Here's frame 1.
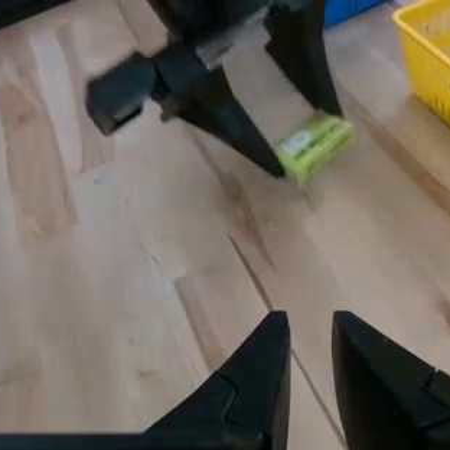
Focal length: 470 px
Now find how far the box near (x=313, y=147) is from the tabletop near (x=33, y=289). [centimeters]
20 centimeters.
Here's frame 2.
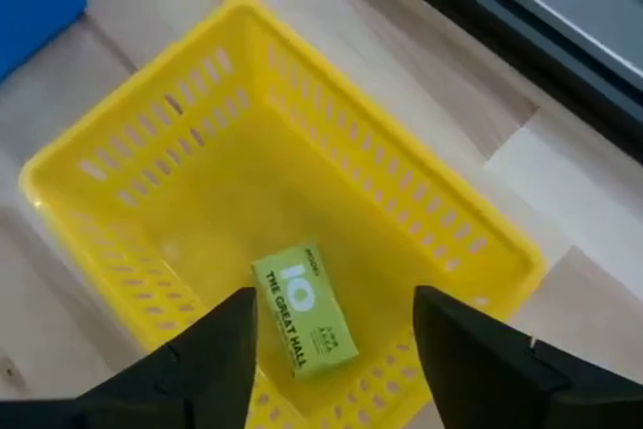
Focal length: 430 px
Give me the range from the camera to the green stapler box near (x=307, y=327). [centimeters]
17 centimeters.
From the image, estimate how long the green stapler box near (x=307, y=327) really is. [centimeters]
5 centimeters.
